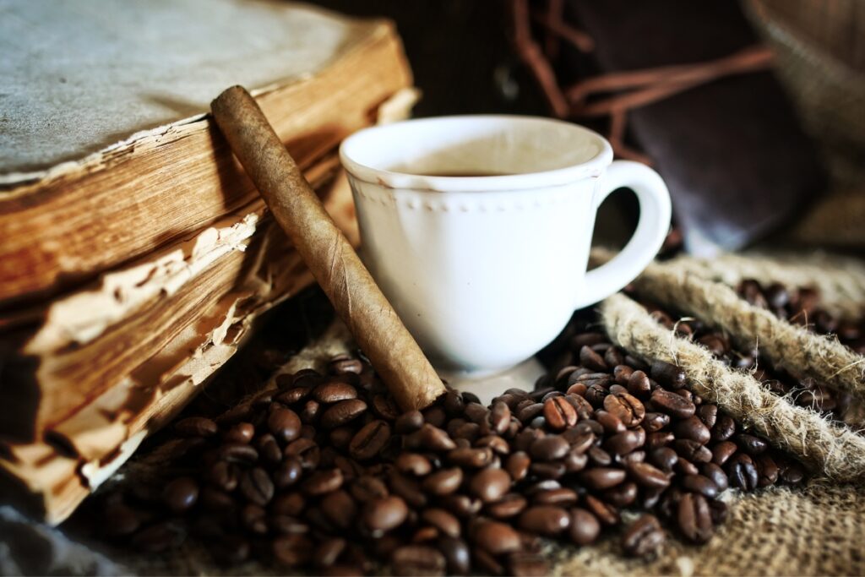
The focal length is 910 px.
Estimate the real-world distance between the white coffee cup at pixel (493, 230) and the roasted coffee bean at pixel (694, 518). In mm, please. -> ~83mm
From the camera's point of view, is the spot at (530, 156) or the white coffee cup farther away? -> the spot at (530, 156)
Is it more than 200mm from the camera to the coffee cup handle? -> yes
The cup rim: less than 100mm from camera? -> no
